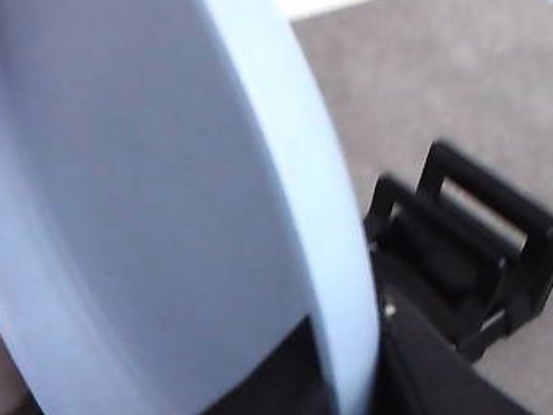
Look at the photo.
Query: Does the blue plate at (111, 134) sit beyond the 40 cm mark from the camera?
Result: nope
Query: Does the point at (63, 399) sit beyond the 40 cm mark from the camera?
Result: nope
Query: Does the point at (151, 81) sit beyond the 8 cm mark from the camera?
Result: yep
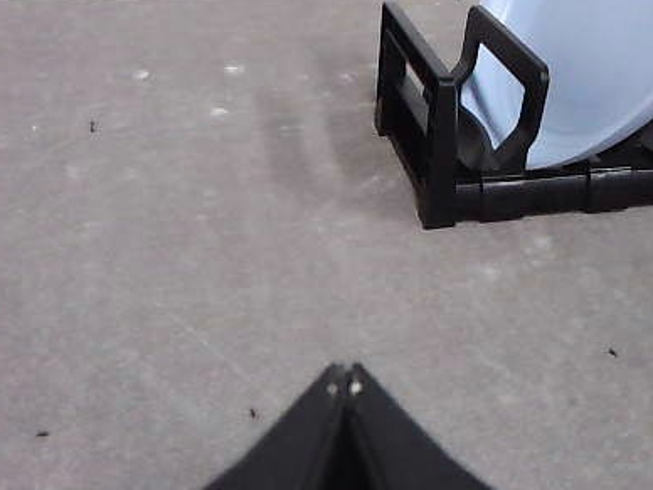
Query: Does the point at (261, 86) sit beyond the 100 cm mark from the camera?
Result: nope
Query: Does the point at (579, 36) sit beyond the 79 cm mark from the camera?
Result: nope
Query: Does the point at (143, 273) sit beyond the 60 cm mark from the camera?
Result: nope
